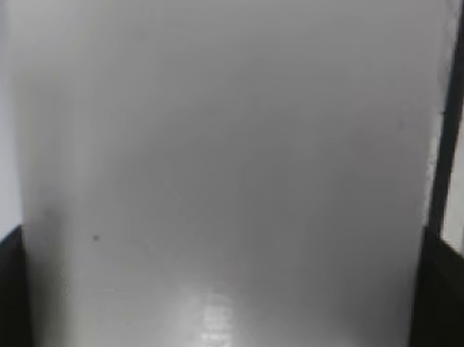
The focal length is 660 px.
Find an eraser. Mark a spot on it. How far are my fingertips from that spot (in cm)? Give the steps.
Where the fingertips would meet: pixel (217, 265), depth ≈ 12.1 cm
Eraser: pixel (221, 178), depth ≈ 9.7 cm
Ahead = object depth - fingertip depth = 9.7 - 12.1 = -2.4 cm
Right of the fingertips ≈ 0.1 cm
Down from the fingertips ≈ -1.8 cm
Total distance = √(ahead² + right² + down²) = √((-2.4)² + 0.1² + (-1.8)²) = 3.0 cm
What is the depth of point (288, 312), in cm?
10.2
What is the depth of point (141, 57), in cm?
9.2
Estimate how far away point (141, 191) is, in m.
0.10
